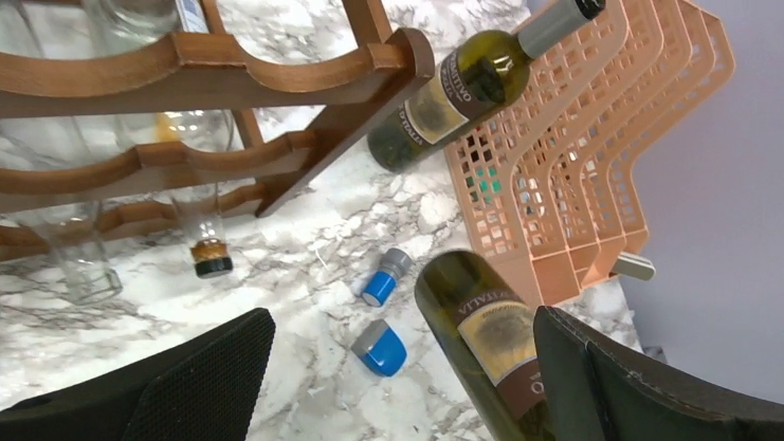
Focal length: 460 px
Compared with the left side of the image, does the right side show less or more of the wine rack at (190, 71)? less
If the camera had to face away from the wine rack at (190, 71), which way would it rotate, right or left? right
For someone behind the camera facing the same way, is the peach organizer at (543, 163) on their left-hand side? no
